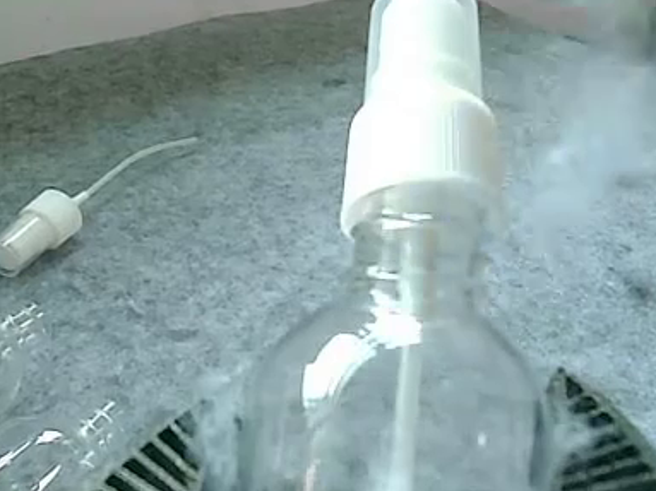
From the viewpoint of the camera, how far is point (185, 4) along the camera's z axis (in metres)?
0.559

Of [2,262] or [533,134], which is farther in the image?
[533,134]

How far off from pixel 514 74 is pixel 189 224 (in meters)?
0.320

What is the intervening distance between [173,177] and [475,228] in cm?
30.9

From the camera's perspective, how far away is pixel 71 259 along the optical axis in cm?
33.2

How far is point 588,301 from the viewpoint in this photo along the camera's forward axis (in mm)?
359

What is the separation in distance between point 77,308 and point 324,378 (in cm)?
22.9

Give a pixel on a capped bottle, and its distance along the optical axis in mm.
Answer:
(381,450), 94 mm

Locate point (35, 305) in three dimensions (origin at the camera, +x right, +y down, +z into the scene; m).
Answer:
(-0.117, 0.024, 0.304)

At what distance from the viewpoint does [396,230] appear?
0.348 feet

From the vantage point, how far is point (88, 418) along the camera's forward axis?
26.1 cm

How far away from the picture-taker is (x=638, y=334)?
34.4 cm

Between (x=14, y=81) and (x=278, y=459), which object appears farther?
(x=14, y=81)

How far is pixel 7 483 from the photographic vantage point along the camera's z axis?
236 millimetres

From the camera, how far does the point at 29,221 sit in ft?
1.050

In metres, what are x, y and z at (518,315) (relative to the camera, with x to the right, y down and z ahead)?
(0.083, 0.031, 0.343)

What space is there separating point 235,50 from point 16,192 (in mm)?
221

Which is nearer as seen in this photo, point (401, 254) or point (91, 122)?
point (401, 254)
